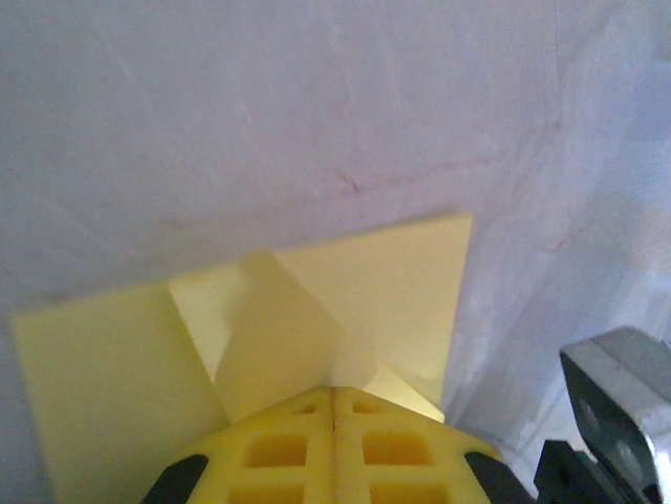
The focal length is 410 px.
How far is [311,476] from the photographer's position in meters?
0.059

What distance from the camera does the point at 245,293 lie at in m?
0.071

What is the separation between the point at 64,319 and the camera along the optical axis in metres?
0.053

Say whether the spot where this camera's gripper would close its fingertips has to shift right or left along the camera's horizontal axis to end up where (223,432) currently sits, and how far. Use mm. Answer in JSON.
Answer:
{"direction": "left", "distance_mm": 19}

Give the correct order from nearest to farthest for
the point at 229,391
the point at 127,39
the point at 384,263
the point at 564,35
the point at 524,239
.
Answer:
the point at 127,39 < the point at 229,391 < the point at 384,263 < the point at 564,35 < the point at 524,239

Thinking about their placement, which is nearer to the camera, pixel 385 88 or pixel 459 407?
pixel 385 88

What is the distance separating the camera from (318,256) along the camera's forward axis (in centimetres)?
8.0

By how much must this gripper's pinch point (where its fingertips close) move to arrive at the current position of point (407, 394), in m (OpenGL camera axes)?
(0.021, -0.005, -0.024)

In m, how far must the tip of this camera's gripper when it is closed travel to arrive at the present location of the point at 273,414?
0.020

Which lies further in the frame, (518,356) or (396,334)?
(518,356)

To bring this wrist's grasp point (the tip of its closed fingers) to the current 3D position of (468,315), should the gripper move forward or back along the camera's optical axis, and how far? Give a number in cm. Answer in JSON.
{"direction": "forward", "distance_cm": 3.7}

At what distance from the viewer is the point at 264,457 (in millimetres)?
73

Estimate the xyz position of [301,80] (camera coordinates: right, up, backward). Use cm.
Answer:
(-0.5, 2.8, -6.8)

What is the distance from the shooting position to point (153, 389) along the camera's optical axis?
0.064 m

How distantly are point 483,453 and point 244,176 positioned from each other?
2.25 inches

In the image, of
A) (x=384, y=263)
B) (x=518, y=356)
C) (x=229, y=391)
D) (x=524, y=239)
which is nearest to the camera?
(x=229, y=391)

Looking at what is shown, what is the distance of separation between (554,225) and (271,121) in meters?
0.135

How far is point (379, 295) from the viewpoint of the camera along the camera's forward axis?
0.097m

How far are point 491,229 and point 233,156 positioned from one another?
9.0 cm

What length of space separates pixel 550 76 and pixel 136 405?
140 mm

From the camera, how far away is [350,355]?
9.5 cm

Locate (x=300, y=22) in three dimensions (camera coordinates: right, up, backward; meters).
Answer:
(-0.005, 0.036, -0.065)

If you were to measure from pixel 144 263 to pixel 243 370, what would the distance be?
1.12 inches

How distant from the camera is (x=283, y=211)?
72mm

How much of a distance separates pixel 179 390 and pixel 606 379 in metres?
0.109

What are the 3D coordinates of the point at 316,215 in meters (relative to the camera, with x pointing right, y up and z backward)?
(-0.003, 0.007, -0.077)

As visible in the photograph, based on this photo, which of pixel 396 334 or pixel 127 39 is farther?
pixel 396 334
